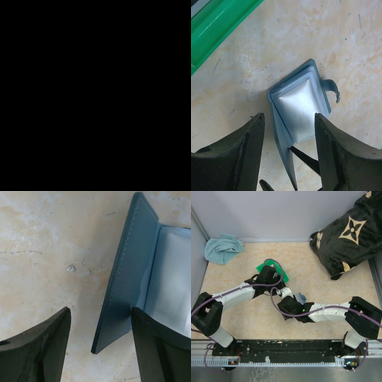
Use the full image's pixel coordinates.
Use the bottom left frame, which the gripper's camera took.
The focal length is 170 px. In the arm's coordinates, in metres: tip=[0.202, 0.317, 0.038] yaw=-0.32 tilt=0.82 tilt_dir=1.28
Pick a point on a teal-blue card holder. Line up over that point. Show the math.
Teal-blue card holder: at (129, 278)
Where the gripper would land: (101, 311)
Error right in the image ≈ 0.021 m
Error up in the image ≈ 0.028 m
Image right, in the arm's axes = (cos(yaw), sin(yaw)) = (cos(-0.32), sin(-0.32)) = (0.949, -0.315)
Image up, in the arm's axes = (-sin(yaw), cos(yaw)) = (0.315, 0.949)
Move = error right · image right + error up · image up = 0.021 · (0.949, -0.315) + 0.028 · (0.315, 0.949) = (0.029, 0.020) m
New position = tip + move = (0.202, 0.317) + (0.029, 0.020) = (0.231, 0.337) m
Length of the move = √(0.029² + 0.020²) = 0.035 m
Lined up already (within 0.02 m)? 0.035 ≥ 0.02, so no
